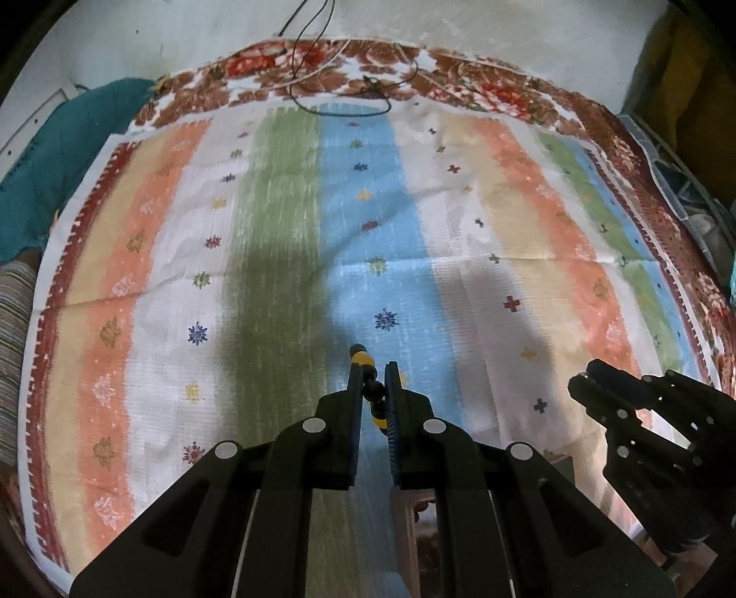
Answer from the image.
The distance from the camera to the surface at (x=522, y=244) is 0.333 m.
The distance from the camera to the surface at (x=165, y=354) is 0.221 m.
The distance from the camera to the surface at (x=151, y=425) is 0.186 m.
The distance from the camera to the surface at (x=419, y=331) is 0.266 m.
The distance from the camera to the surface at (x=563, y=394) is 0.246 m.
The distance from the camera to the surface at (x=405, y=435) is 0.075 m.
